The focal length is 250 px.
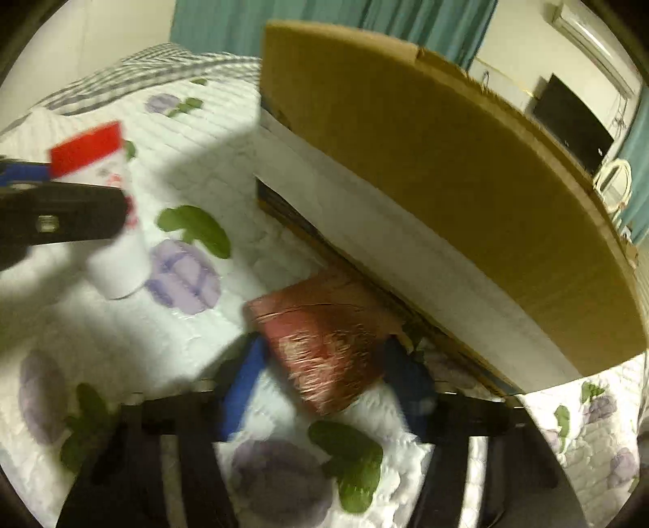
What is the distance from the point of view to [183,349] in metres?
0.095

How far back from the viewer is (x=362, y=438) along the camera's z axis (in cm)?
9.5

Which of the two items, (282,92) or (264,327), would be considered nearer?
(282,92)

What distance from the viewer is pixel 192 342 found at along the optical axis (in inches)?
3.88

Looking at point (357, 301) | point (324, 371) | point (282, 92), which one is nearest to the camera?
point (282, 92)

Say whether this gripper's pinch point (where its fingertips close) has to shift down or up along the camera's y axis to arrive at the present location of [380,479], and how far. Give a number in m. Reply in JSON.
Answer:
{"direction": "down", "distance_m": 0.057}

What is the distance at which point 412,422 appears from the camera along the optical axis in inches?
2.67

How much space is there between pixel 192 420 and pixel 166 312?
6.3 centimetres

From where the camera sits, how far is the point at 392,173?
3.01 inches

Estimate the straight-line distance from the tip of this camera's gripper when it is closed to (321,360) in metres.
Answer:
0.023

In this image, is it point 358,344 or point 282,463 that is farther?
point 358,344

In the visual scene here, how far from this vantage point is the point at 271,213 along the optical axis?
0.148 m

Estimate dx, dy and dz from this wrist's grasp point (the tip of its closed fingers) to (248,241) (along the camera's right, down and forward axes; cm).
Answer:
(-4.3, -5.4, 0.8)

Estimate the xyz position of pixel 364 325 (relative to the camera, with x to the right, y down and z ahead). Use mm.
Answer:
(20, 26, 121)

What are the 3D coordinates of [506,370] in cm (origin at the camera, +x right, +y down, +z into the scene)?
(9.4, 5.0, 9.6)

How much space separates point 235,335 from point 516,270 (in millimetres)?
117

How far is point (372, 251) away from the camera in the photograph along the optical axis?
0.350 ft

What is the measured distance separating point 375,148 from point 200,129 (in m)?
0.173

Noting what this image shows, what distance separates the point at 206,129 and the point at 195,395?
7.87 inches

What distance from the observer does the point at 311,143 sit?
0.089m

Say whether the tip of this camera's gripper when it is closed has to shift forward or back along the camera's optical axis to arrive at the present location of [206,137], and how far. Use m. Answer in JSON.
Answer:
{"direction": "forward", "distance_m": 0.036}

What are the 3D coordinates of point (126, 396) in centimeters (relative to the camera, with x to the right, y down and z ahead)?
(-8.5, 5.4, 7.3)

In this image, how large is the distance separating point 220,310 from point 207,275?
0.020m

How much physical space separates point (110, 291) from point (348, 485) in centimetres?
13.8

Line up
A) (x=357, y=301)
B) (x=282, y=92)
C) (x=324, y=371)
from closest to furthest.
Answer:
1. (x=282, y=92)
2. (x=324, y=371)
3. (x=357, y=301)

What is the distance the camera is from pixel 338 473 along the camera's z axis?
0.271ft
